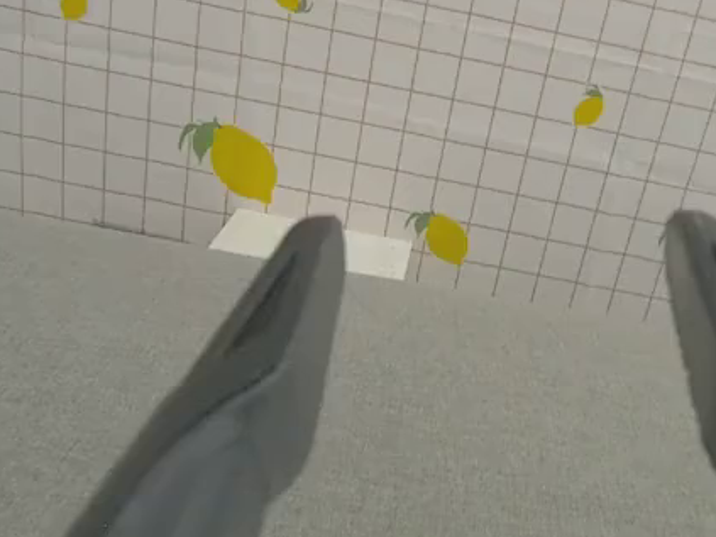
Q: What's the range from the camera to the lemon-print grid panel at pixel 344,41? Use cm. Don't use digits.
A: ninety-five centimetres
Q: Is the spot at pixel 694,102 in front of the spot at pixel 517,373, as seen from the camera?
A: no
Q: What depth would a depth sensor at the camera report for the spot at pixel 143,188? Use cm. Don't use digits.
A: one hundred eight centimetres
